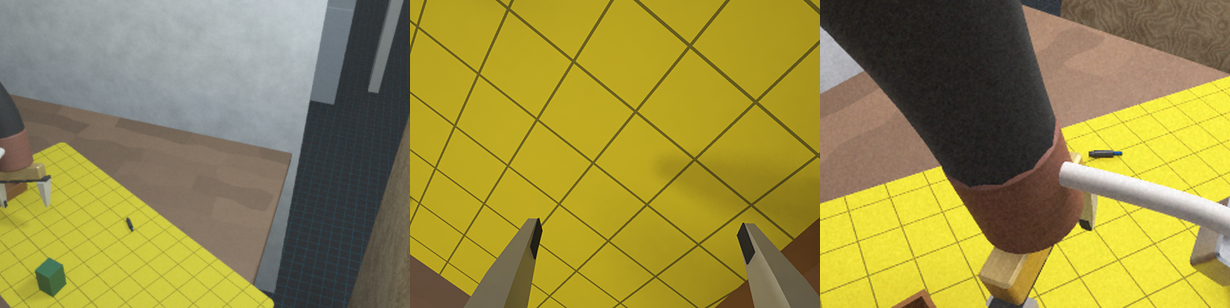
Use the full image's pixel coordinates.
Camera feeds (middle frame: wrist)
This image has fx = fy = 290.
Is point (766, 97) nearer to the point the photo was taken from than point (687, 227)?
Yes
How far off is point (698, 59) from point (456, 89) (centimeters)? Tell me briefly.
Straight-line distance, point (456, 89) to point (698, 59): 14.2 centimetres.
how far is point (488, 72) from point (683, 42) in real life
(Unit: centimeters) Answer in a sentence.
The 3D distance between point (683, 42) and point (488, 72) comes to 11.0 centimetres.
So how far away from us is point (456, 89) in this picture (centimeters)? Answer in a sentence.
The distance between the lens and point (456, 89) is 18.0 centimetres.
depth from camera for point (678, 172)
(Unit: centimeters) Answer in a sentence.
Point (678, 172) lies at roughly 16.9 centimetres from the camera.
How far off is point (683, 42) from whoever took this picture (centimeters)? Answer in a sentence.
The range from the camera to point (683, 42) is 14.0 centimetres.
